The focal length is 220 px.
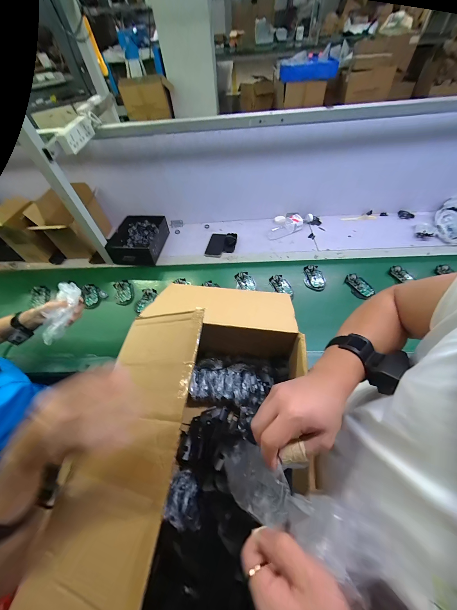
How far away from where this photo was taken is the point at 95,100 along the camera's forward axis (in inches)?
32.43

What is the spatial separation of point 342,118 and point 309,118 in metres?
0.103

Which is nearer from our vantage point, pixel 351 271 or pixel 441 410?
pixel 441 410

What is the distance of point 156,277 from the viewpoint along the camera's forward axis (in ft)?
2.985

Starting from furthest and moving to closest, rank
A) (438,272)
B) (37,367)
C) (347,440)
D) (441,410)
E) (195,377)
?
(438,272), (37,367), (195,377), (347,440), (441,410)

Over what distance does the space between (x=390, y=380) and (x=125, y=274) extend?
36.33 inches

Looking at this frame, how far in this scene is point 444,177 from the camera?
83.1cm

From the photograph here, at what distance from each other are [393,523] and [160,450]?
264mm

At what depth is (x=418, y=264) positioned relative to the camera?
32.21 inches

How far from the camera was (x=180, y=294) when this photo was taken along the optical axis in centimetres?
53.5

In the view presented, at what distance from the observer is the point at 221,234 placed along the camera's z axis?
1.000 meters

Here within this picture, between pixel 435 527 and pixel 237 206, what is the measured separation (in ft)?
4.093

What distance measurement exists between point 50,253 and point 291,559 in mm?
1176

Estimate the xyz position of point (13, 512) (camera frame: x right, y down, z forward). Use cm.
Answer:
(-25.1, 24.2, 25.4)

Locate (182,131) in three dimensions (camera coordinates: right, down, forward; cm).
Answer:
(-17.4, -66.1, 83.2)

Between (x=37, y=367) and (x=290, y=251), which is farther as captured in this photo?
(x=290, y=251)

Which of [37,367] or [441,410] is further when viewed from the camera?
[37,367]

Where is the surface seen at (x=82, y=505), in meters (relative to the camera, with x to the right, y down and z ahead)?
(-0.193, 0.265, 0.288)

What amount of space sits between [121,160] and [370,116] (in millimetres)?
925

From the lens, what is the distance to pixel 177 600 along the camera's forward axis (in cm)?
34.8

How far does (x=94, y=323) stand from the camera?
776 mm

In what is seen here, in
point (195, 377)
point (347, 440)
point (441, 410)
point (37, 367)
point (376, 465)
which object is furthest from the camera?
point (37, 367)

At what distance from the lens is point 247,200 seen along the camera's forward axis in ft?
3.739
